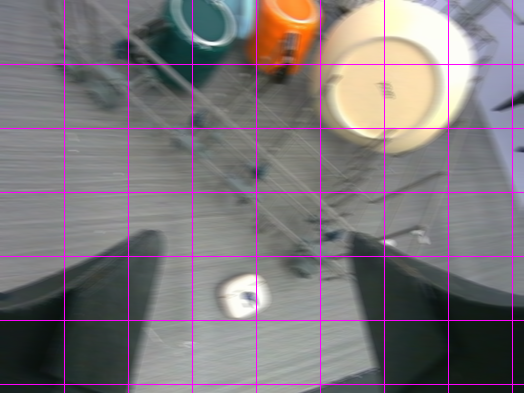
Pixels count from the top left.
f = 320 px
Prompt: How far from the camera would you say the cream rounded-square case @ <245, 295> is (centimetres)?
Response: approximately 36.9 centimeters

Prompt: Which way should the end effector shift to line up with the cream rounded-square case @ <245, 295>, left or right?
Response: left

